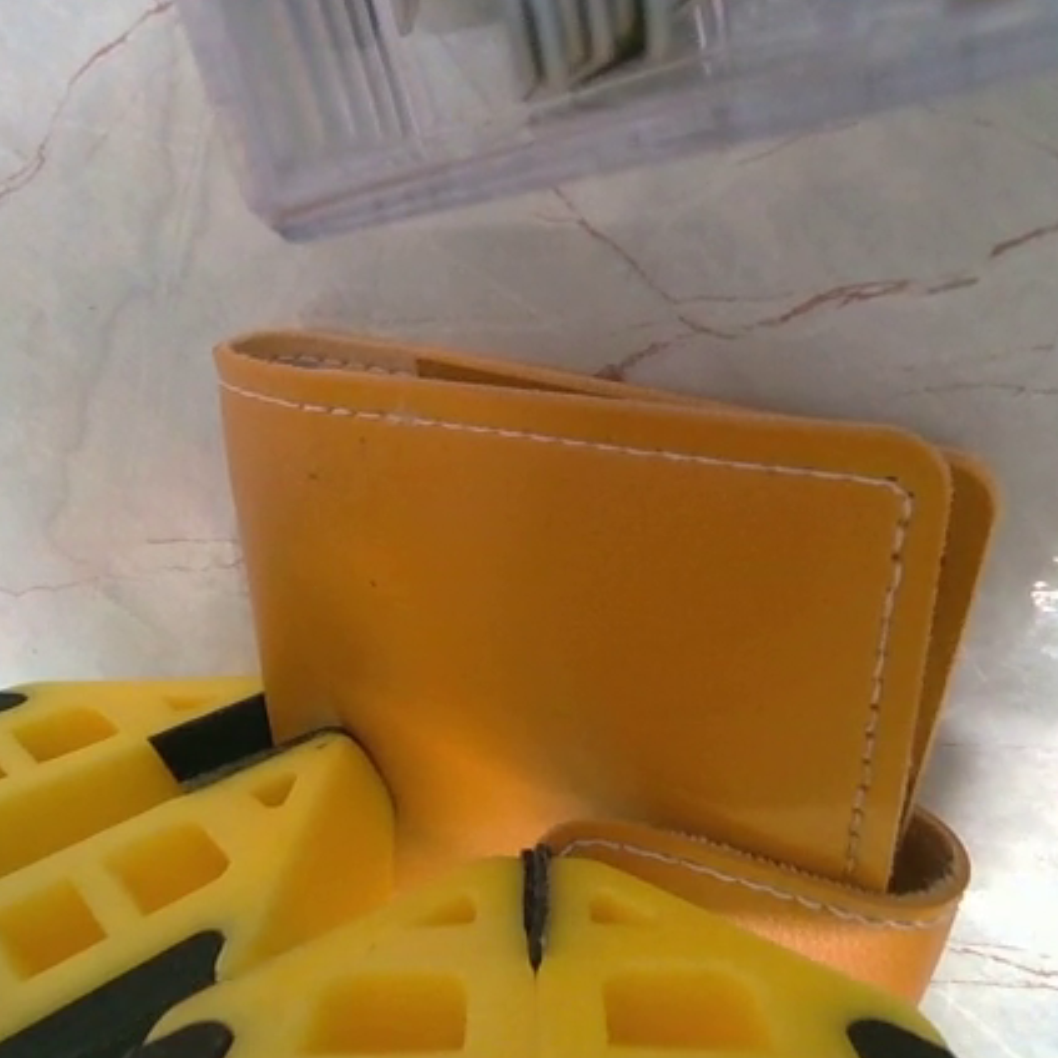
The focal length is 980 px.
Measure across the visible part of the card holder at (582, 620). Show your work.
True span ≈ 7.3 cm
Edges: (247, 582), (942, 694)
Apparent span = √((942 − 247)² + (694 − 582)²) = 704 px
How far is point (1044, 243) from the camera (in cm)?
7.7
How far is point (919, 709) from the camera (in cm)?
8.4
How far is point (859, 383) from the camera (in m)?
0.088
